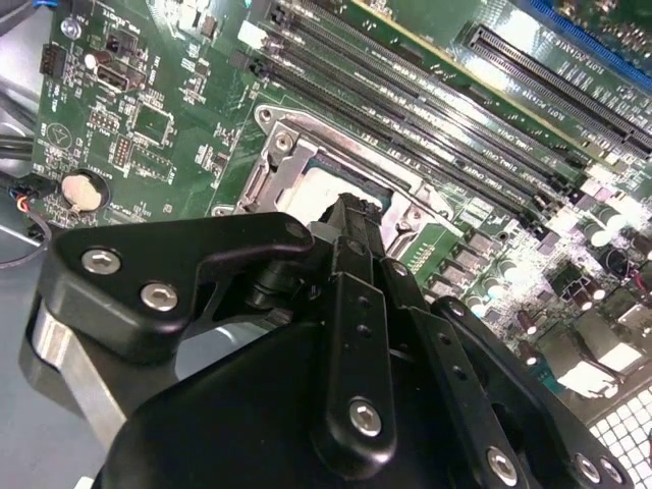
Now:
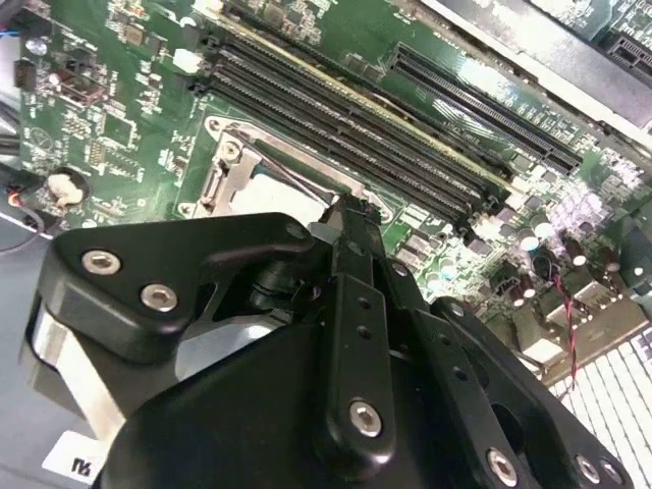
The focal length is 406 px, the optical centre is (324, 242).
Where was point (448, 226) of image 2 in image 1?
[512, 224]
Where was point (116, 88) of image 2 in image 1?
[157, 75]
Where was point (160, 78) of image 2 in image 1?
[209, 64]
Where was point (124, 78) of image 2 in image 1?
[168, 64]
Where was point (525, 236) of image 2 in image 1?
[594, 231]
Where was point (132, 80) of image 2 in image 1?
[177, 67]
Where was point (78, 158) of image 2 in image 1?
[101, 158]
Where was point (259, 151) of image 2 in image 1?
[315, 142]
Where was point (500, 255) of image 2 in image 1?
[563, 255]
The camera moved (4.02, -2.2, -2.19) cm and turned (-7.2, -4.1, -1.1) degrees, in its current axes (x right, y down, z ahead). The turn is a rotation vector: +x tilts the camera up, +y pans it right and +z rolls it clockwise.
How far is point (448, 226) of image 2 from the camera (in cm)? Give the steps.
Same point in image 1: (512, 224)
Lens distortion: small
Without the rotation = (512, 224) rotated by (7.2, 4.1, 1.1) degrees = (552, 175)
Shift in x = 552 - 448 = 104 px
Pixels from centre = 552 - 324 = 228 px
Depth = (focal length * move right - pixels from centre * move ahead) / shift = (406 * 4.02 - 228 * (-2.19)) / 104 = (1632.12 - (-499.32)) / 104 = 2131.44 / 104 = 20.5 cm
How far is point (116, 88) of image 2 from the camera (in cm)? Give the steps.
Same point in image 1: (157, 75)
Lens distortion: small
Without the rotation = (157, 75) rotated by (7.2, 4.1, 1.1) degrees = (185, 14)
Shift in y = 14 - 88 = -74 px
Pixels from centre = 14 - 242 = -228 px
Depth = (focal length * move down - pixels from centre * move ahead) / shift = (406 * (-2.2) - (-228) * (-2.19)) / (-74) = (-893.2 - 499.32) / (-74) = -1392.52 / (-74) = 18.8 cm
